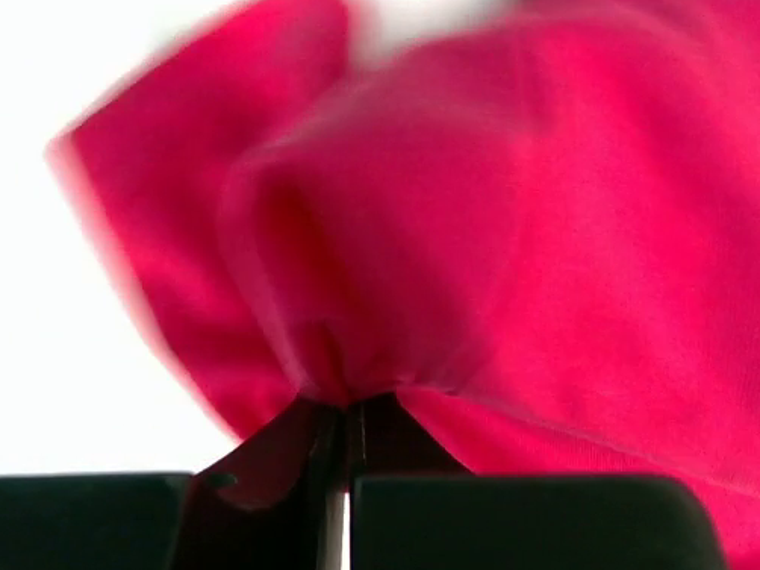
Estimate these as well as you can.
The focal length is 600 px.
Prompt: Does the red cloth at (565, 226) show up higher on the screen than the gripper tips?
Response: yes

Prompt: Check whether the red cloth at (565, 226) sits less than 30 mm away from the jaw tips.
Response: no

